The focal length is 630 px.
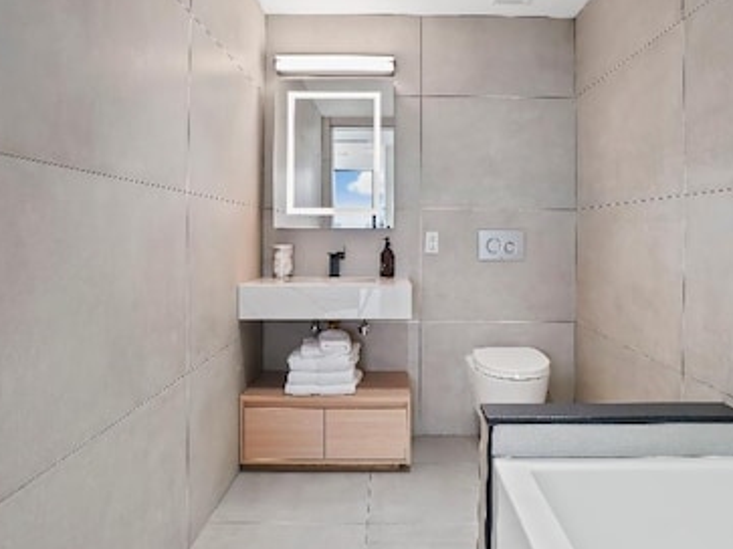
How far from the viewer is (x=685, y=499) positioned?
1.71 metres

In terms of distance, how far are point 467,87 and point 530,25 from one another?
0.51 metres

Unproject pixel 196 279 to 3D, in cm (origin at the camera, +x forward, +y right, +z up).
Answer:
(239, -63, -1)

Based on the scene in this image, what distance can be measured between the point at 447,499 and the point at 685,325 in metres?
1.30

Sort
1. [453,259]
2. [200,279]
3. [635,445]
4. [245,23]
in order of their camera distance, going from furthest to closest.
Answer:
[453,259], [245,23], [200,279], [635,445]

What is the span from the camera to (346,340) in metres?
3.22

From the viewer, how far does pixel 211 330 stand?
2601mm

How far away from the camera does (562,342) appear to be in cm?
358

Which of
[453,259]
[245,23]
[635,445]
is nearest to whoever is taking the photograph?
[635,445]

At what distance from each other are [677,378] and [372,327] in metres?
1.74

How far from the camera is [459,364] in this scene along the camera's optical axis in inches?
143

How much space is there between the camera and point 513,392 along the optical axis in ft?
9.96

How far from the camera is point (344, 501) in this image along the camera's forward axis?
9.37 ft

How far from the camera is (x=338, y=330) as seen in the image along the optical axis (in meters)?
3.35

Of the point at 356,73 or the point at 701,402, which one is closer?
the point at 701,402

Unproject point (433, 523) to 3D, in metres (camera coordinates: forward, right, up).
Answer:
(2.64, 0.28, -1.01)

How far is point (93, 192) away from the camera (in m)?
1.55

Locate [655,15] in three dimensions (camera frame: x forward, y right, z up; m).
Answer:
(2.37, 1.14, 1.02)

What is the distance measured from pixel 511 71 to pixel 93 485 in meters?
2.92

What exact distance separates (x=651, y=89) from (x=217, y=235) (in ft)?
6.13

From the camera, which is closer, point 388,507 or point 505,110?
point 388,507

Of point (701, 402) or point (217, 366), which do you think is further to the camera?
point (217, 366)

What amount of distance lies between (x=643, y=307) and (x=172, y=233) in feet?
6.12
